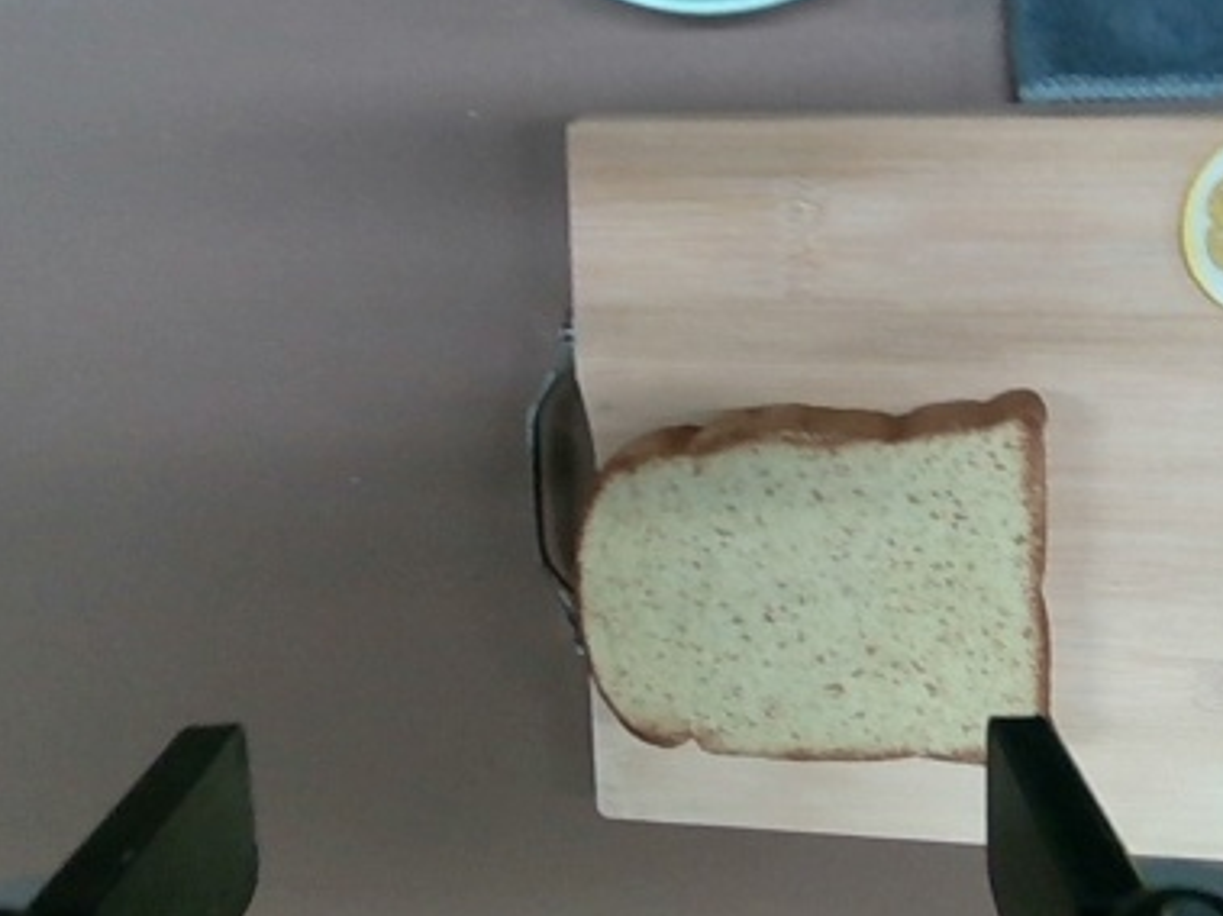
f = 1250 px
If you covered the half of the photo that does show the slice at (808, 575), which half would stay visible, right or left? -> left
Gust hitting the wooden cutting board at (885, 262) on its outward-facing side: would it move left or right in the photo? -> left
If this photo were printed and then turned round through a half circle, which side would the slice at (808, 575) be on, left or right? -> left
